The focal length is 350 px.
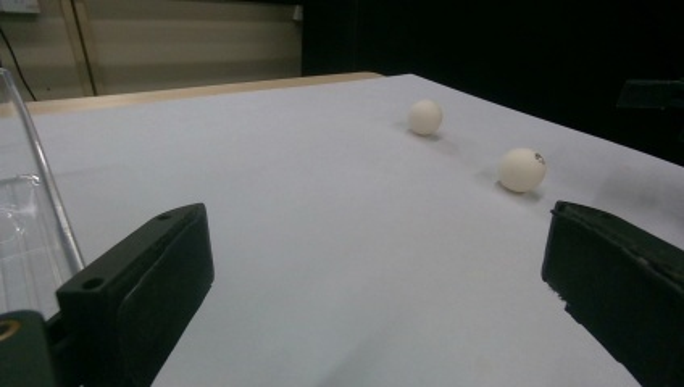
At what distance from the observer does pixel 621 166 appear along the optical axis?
1.363ft

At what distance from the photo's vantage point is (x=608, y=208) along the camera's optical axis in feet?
1.048

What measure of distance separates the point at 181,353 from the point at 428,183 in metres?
0.235

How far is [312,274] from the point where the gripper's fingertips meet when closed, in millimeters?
99

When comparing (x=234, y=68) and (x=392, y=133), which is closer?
(x=392, y=133)

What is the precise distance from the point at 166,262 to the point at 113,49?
58.58 inches

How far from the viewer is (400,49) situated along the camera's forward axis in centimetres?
109.8

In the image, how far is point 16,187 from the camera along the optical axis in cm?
22.7

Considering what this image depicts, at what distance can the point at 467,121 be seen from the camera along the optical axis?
47.5 cm

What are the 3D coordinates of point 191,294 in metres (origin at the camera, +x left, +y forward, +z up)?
(0.031, 0.071, -0.021)

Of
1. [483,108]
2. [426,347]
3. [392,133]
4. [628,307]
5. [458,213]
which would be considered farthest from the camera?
[483,108]

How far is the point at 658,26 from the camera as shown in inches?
25.19

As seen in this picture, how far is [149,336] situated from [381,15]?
1.243 m

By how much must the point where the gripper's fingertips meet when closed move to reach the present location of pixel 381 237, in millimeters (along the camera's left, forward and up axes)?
(-17, 124, -24)

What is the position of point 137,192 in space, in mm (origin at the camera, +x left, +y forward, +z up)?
(140, 240, 0)

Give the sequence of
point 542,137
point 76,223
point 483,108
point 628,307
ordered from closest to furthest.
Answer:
point 628,307
point 76,223
point 542,137
point 483,108

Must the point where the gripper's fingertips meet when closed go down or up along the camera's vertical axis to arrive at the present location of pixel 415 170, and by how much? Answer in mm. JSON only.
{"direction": "up", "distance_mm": 28}

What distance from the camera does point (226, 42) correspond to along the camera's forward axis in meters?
1.469

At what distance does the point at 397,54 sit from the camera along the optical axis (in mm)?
1113

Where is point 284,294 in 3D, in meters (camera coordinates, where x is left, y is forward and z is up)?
(0.029, 0.184, -0.054)

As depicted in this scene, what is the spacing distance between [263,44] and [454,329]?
163.9cm

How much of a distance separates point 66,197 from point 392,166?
0.827ft

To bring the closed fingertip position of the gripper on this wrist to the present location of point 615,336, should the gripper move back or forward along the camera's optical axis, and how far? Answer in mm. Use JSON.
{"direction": "back", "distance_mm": 49}

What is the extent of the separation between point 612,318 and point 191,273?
0.267 feet

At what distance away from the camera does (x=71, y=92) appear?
1.200m

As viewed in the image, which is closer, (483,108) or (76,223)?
(76,223)

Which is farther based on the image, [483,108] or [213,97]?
[483,108]
